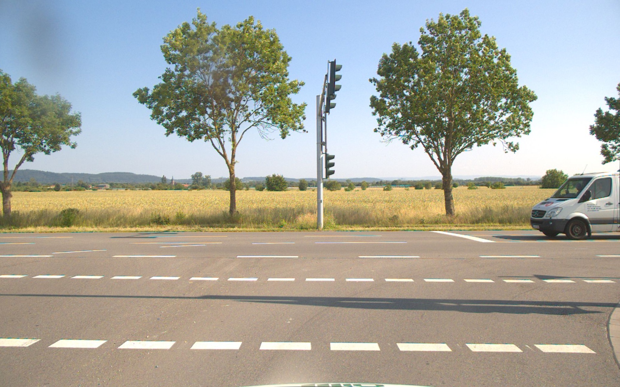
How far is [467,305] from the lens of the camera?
7.09 metres

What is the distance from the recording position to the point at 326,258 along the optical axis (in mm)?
12207

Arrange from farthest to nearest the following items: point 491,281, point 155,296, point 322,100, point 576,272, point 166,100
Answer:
point 166,100
point 322,100
point 576,272
point 491,281
point 155,296

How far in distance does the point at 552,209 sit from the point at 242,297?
14131 mm

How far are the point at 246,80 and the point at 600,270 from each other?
2972cm

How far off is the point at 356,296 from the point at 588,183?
13.7 m

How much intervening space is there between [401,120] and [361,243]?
2257cm

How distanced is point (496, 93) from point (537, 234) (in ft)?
42.3

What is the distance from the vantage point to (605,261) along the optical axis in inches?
460

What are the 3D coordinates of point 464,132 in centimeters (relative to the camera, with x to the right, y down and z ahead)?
(931, -343, 3257)

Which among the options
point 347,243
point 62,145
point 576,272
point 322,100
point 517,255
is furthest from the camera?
point 62,145

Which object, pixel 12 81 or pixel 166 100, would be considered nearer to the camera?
pixel 166 100

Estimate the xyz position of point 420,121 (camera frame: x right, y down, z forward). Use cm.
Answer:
(670, -420, 3323)

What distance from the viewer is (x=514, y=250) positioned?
1410 cm

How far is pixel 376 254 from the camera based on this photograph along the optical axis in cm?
1334

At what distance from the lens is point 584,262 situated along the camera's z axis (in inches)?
458

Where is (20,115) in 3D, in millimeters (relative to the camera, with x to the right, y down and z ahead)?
(-17699, -4290, 31300)

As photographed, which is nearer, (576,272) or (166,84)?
(576,272)

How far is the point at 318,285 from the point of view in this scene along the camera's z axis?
8638mm

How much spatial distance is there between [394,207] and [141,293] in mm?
31961

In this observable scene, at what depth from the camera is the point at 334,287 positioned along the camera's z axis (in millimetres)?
8431

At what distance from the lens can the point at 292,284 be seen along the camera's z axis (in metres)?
8.72

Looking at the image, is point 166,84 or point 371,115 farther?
point 371,115
